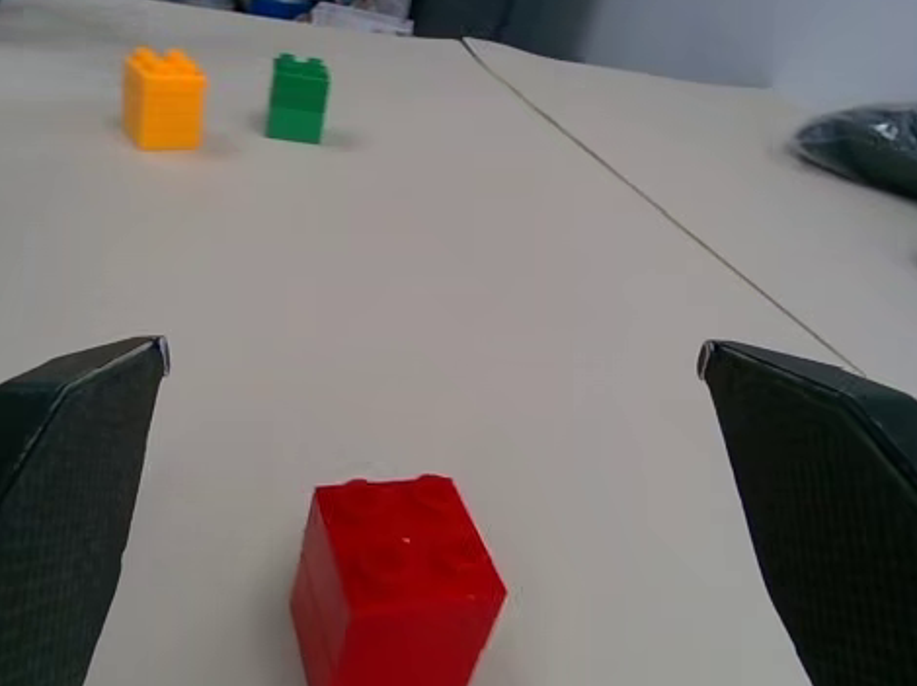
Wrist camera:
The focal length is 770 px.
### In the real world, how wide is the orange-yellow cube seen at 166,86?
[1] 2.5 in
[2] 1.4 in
[2] 1.4 in

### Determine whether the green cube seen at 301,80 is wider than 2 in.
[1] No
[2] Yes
[1] No

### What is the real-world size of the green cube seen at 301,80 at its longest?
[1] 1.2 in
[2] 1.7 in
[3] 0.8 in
[2] 1.7 in

